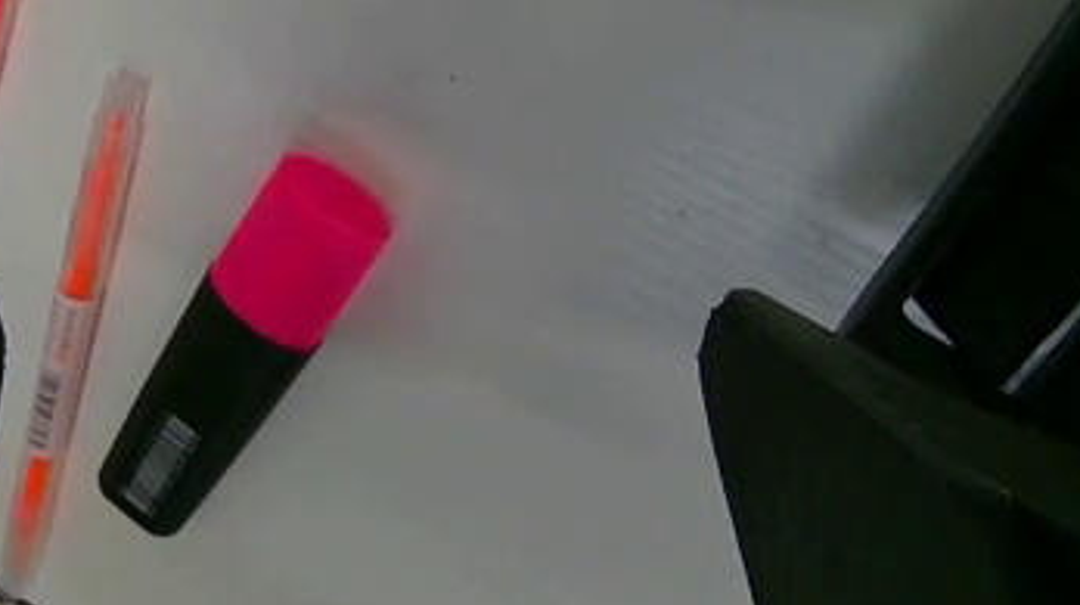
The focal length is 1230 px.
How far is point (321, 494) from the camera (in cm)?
27.0
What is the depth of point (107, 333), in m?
0.28
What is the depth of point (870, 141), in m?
0.20
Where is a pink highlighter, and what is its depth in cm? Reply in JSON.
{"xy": [311, 231], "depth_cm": 23.1}
